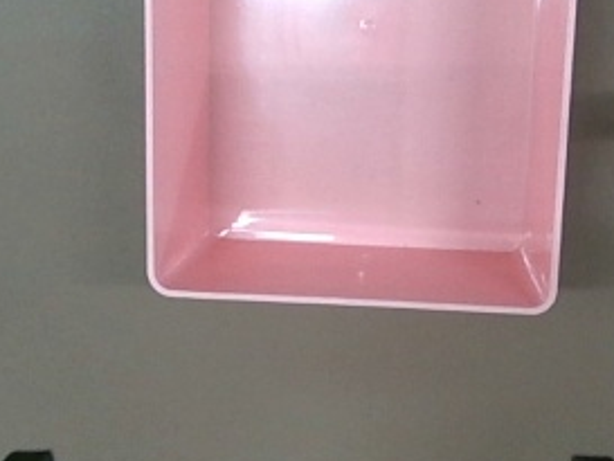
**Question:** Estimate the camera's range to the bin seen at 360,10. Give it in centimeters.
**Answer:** Roughly 57.2 centimeters.

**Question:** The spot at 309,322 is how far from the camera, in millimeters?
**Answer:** The camera is 628 millimeters from the spot at 309,322.

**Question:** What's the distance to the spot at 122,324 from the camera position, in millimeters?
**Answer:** It's 647 millimeters away.

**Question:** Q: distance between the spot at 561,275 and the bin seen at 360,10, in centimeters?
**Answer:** My estimate is 22.7 centimeters.

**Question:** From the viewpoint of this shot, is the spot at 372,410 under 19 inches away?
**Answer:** No.

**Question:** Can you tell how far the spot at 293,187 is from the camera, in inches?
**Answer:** The spot at 293,187 sits about 23.9 inches away.

